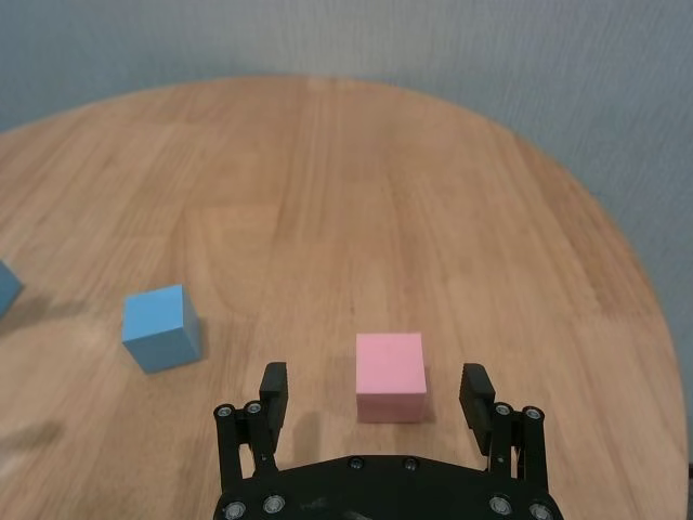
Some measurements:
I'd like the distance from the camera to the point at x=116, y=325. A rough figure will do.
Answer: 0.25 m.
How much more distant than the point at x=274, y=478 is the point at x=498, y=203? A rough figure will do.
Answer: 0.20 m.
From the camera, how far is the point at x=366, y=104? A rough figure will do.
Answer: 0.43 m.
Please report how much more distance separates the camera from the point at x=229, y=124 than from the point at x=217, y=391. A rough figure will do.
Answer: 0.20 m.
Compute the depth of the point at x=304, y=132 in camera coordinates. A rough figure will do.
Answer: 0.40 m.
